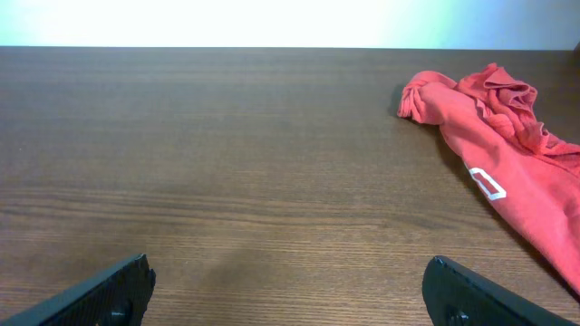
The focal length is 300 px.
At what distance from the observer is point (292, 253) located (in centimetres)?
25.3

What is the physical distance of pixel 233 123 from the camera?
1.287ft

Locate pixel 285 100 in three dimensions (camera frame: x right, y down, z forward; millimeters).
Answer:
(-4, -90, 435)

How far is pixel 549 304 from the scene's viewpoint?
0.723 feet

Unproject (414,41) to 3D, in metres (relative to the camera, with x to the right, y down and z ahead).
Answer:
(0.248, -0.236, 0.570)

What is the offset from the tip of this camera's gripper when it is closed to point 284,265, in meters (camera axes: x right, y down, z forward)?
(-0.003, 0.051, 0.149)

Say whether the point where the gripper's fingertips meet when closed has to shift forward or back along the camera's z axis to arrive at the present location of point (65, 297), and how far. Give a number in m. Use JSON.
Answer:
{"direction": "back", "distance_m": 0.031}

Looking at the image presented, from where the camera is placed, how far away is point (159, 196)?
300 mm

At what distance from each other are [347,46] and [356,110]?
0.751 ft

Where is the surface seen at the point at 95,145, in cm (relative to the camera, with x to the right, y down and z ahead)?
(-23.7, -2.1, 36.1)

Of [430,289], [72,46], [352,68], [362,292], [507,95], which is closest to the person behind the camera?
[430,289]

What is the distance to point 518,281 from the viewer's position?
0.766 feet

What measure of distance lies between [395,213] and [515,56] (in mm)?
491

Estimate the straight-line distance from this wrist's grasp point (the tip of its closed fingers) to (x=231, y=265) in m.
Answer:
0.17

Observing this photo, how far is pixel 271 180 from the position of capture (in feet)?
1.03

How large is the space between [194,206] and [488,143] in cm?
30.7

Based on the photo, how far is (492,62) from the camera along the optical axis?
1.755 ft

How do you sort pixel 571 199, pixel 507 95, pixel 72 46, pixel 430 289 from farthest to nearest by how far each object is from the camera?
pixel 72 46 → pixel 507 95 → pixel 571 199 → pixel 430 289

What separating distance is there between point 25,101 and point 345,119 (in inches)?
18.53

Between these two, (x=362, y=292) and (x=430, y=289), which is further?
(x=362, y=292)

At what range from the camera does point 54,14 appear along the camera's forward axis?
0.54m

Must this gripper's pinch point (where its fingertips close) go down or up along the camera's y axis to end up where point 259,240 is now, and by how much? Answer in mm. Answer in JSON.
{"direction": "down", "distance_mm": 35}

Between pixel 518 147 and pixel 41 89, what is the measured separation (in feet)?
2.17

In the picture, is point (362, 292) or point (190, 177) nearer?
point (362, 292)

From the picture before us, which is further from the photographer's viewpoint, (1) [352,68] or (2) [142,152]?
(1) [352,68]

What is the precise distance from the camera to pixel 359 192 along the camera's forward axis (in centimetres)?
30.3

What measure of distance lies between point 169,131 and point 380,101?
29.8cm
